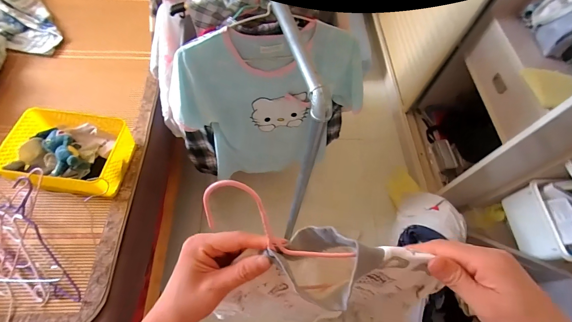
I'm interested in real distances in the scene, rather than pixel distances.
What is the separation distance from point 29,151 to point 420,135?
1.49 m

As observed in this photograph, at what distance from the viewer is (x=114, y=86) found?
121.1 cm

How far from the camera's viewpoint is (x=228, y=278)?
252mm

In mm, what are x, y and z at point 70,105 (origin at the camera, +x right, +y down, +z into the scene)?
(-827, -212, 1097)

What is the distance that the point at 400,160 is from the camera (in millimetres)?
1435

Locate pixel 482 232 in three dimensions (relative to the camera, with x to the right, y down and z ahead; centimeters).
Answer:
(83.9, 30.5, 122.2)

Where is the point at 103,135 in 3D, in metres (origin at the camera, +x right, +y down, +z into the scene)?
(-0.548, -0.076, 0.858)

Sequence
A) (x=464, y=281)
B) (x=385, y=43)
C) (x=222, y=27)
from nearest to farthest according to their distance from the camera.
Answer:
(x=464, y=281) < (x=222, y=27) < (x=385, y=43)

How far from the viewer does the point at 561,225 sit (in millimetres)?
895

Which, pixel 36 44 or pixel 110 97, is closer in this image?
pixel 36 44

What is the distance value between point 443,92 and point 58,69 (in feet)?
5.25

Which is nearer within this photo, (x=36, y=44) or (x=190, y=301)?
(x=190, y=301)

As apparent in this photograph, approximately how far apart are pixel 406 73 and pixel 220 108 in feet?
3.41

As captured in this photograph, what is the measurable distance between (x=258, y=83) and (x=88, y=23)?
0.89 m

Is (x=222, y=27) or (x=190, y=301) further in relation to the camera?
(x=222, y=27)

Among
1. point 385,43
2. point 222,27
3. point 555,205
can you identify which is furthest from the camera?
point 385,43

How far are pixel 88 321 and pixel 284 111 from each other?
28.50 inches

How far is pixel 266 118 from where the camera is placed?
2.841 ft

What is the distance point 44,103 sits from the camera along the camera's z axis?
102.0 centimetres

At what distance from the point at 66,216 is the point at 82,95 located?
1.956 feet

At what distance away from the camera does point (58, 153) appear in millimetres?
766

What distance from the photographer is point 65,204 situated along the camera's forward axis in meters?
0.75

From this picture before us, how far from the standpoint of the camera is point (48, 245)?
2.260ft
